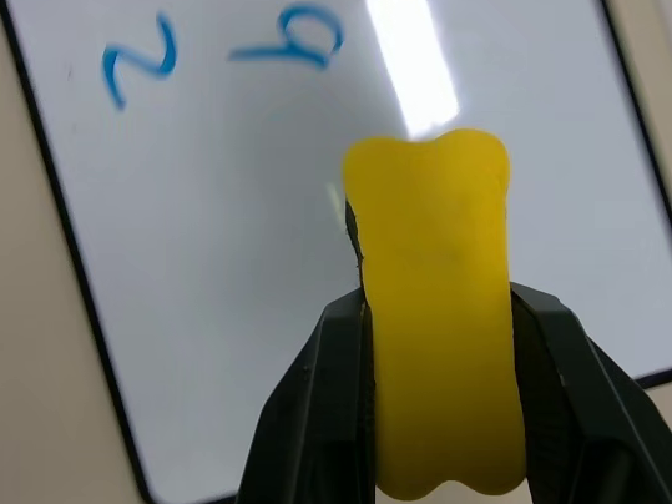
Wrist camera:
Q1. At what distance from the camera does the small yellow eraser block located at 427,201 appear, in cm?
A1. The small yellow eraser block located at 427,201 sits about 8.5 centimetres away.

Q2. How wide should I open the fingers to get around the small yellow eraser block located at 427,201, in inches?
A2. Best guess: 0.9 inches.

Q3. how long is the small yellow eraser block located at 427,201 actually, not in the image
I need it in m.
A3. Somewhere around 0.056 metres.

